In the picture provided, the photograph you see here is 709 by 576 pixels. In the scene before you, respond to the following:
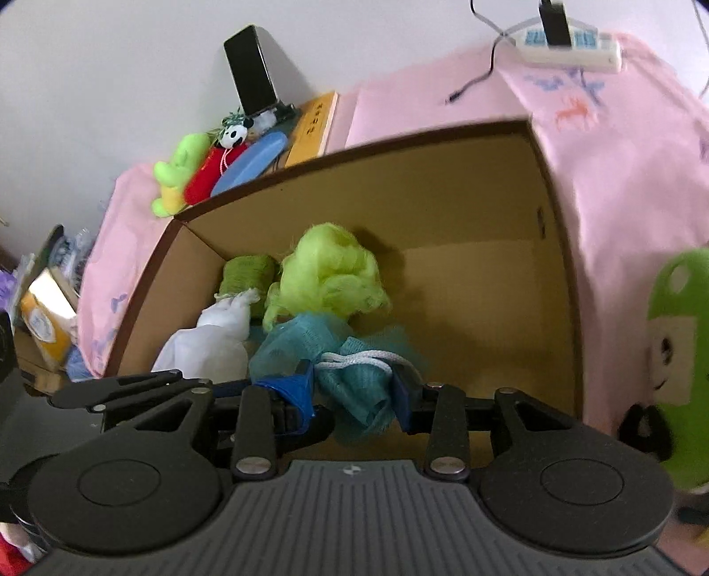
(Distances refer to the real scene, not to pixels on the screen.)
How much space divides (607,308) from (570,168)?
0.142m

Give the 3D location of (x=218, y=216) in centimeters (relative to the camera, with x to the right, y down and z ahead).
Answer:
(-12.6, -6.9, 28.3)

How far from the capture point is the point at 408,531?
4.1cm

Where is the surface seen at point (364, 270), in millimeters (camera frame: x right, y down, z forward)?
(7, -15, 239)

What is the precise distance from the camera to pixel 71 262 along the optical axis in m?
0.644

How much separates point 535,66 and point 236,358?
0.534 m

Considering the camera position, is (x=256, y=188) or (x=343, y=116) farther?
(x=343, y=116)

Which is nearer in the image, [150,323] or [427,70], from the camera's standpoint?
[150,323]

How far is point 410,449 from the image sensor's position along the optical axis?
0.195 metres

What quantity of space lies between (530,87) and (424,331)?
0.359 meters

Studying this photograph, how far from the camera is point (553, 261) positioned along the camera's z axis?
0.482 feet

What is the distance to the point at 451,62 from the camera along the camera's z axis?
1.437 feet

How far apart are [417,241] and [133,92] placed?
27.72 inches

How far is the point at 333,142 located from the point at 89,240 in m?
0.742

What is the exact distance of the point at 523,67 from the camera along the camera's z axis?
35.7 cm

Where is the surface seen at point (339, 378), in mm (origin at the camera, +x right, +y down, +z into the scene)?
(-6, 36, 132)

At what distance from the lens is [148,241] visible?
56.9 centimetres

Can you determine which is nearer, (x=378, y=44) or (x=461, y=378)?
(x=461, y=378)

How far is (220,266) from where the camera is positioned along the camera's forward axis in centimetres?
34.5

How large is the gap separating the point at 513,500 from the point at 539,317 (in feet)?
0.613

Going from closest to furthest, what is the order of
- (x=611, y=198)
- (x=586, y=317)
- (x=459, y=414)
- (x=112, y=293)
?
(x=459, y=414), (x=586, y=317), (x=611, y=198), (x=112, y=293)

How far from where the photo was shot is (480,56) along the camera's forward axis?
414mm

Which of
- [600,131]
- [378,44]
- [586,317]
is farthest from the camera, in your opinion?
[378,44]
